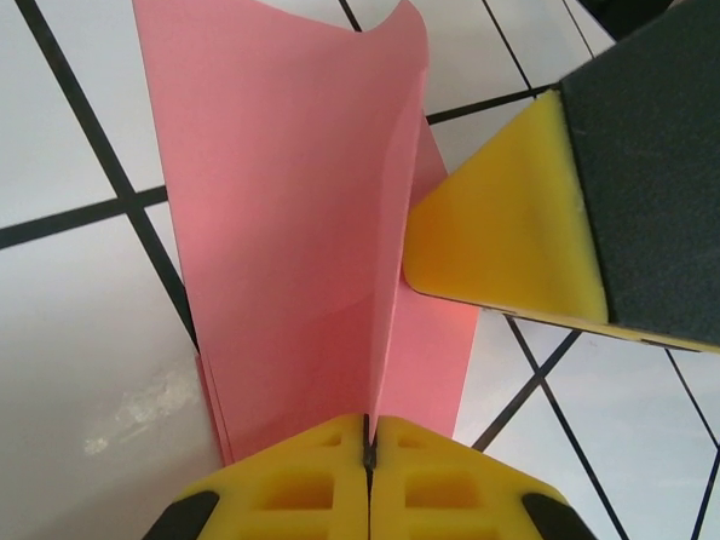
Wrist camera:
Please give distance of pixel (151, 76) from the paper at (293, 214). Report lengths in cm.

4.8 cm

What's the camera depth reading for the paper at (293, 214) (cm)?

12.8 cm

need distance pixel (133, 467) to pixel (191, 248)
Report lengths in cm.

4.7 cm

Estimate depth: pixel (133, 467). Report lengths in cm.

9.0 cm

